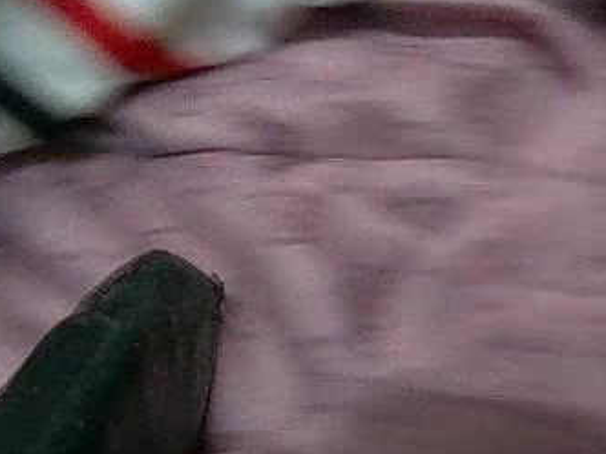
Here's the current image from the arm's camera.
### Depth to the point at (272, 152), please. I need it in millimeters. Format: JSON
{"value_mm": 112}

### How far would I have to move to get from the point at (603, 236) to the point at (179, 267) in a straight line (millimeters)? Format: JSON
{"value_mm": 53}

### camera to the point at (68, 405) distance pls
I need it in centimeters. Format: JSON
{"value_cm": 6.4}

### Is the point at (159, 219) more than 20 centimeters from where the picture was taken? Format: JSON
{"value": false}

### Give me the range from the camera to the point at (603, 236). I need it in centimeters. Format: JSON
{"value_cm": 9.2}

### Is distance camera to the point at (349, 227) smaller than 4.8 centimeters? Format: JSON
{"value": false}

